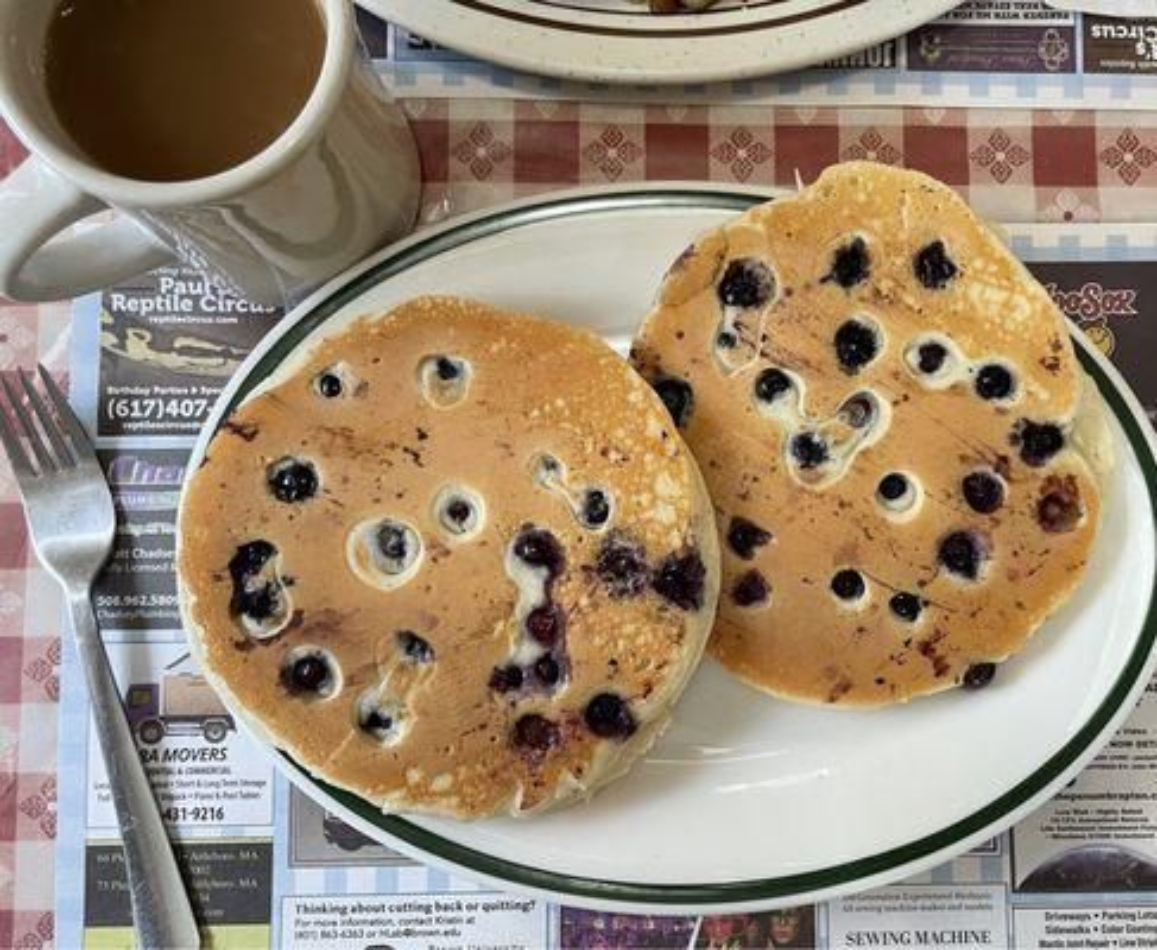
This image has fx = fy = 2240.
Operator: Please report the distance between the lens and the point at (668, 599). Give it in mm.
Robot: ~613 mm.
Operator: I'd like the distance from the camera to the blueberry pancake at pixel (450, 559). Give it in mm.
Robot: ~622 mm.
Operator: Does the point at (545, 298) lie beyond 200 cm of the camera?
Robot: No.
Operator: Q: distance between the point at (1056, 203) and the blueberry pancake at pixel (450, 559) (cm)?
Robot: ~23.2 cm.
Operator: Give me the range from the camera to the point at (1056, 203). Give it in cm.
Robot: ~70.6 cm.
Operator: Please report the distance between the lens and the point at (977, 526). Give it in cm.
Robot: ~63.7 cm.
